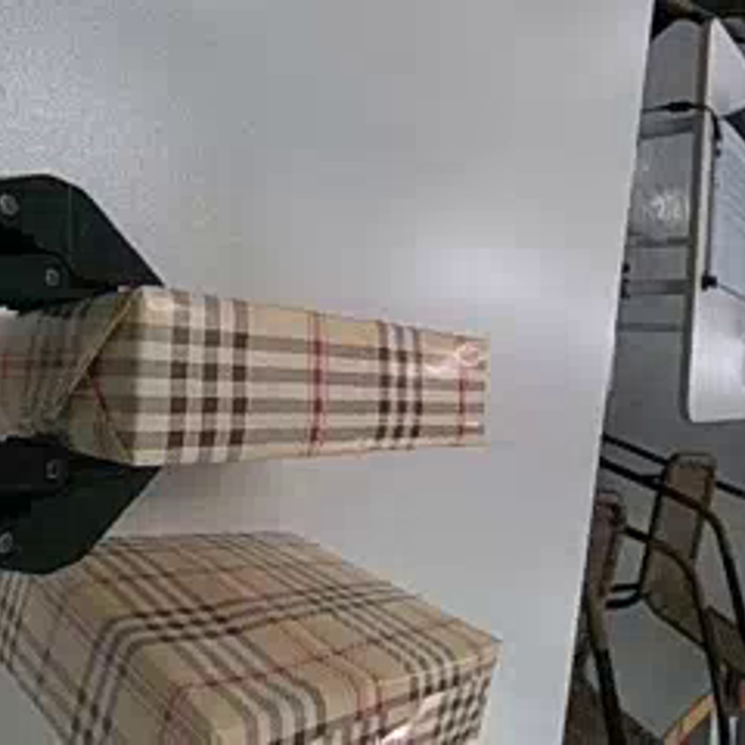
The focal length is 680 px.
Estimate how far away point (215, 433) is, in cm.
12.5
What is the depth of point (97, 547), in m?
0.20
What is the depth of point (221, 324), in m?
0.12
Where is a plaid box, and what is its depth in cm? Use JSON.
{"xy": [308, 380], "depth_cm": 14.1}
